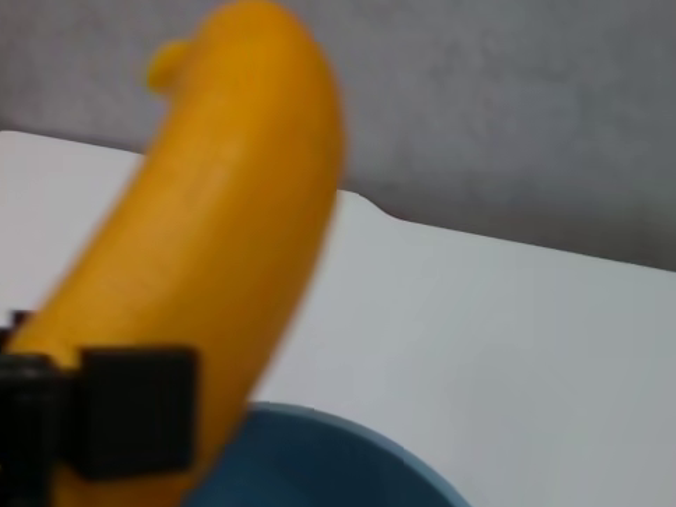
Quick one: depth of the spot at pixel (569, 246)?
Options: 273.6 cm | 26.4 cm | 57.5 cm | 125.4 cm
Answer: 57.5 cm
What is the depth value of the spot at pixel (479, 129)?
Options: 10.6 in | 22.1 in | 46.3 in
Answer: 22.1 in
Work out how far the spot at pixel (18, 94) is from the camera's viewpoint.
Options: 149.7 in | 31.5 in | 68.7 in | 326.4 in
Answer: 31.5 in
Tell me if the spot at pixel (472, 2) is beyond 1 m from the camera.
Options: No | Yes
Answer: No
